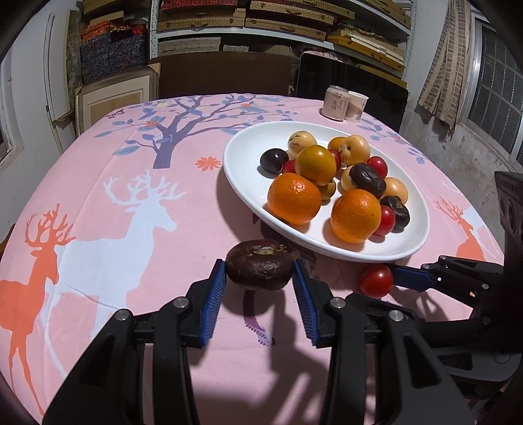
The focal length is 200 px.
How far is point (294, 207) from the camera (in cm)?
15.0
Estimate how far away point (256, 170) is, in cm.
22.8
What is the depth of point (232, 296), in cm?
13.6
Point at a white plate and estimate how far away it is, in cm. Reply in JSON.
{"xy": [415, 242], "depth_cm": 14.6}
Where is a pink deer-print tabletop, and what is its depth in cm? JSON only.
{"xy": [108, 209], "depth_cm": 17.0}
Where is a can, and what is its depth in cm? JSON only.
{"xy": [335, 103], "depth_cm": 42.7}
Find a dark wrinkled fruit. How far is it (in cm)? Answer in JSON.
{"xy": [259, 268], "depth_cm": 10.8}
